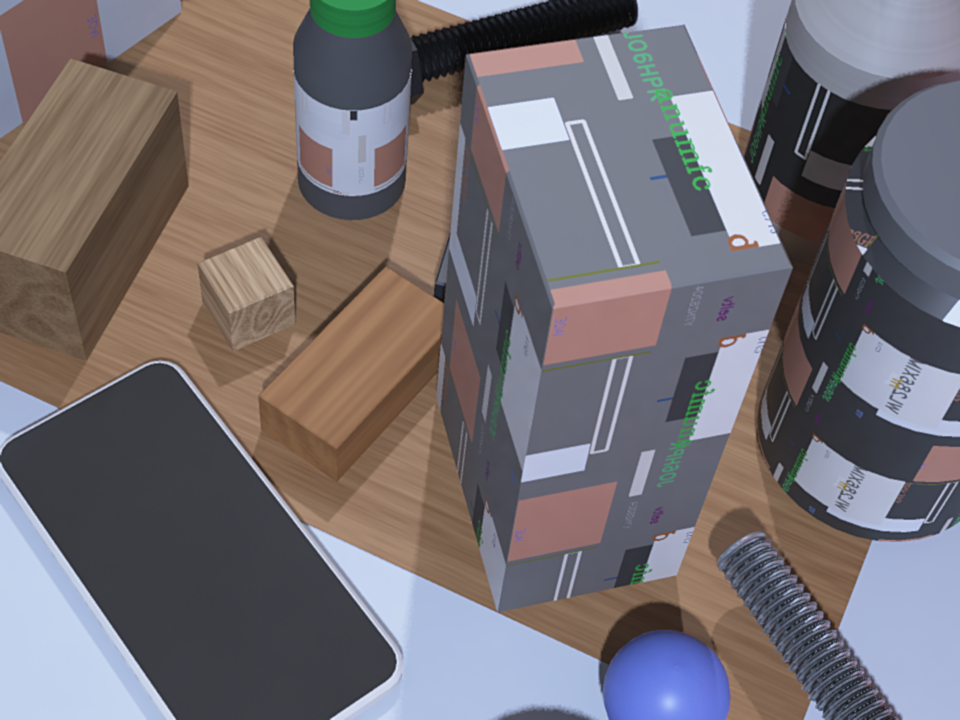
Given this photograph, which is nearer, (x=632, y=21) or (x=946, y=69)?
(x=946, y=69)

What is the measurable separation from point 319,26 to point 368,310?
0.330 feet

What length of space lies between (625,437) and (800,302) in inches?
4.07

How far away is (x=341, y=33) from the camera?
1.845 ft

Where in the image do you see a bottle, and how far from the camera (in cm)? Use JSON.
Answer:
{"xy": [352, 106], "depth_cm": 58.3}

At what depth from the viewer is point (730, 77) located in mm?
694

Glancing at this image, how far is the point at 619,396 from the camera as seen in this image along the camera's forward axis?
44.7cm

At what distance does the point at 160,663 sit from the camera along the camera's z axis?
1.712 ft

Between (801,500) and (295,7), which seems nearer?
(801,500)

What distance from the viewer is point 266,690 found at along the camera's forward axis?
51.9cm

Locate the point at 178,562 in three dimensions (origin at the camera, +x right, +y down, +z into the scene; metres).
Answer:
(-0.100, 0.067, 0.542)

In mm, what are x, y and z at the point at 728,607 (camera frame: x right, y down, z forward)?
(84, 84, 556)

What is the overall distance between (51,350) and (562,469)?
0.218 meters

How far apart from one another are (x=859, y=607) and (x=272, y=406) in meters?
0.212

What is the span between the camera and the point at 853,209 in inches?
19.02

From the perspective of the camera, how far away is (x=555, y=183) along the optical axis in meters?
0.424

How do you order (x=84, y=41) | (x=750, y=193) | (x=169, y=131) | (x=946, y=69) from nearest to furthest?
(x=750, y=193) < (x=946, y=69) < (x=169, y=131) < (x=84, y=41)

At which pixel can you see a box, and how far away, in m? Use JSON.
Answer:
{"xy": [597, 308], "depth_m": 0.408}

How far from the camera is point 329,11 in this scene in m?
0.556
